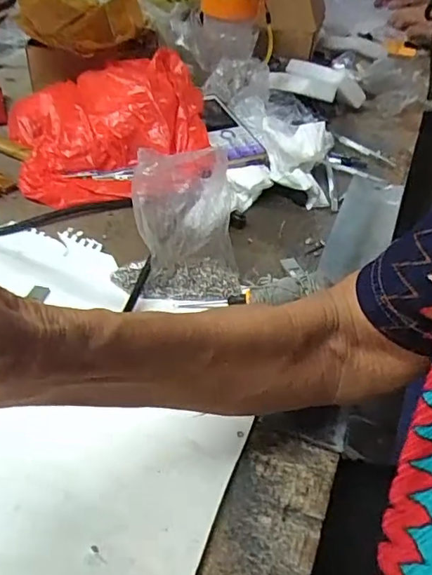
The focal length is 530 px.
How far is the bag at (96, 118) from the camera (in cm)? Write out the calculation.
Opposite edges: (20, 167), (203, 106)
Real size: about 21.2 cm
Apparent size = sqrt((203 - 20)^2 + (167 - 106)^2) = 193 px
Distance from the camera = focal length * real size / apparent size = 530 * 21.2 / 193 = 58.2 cm
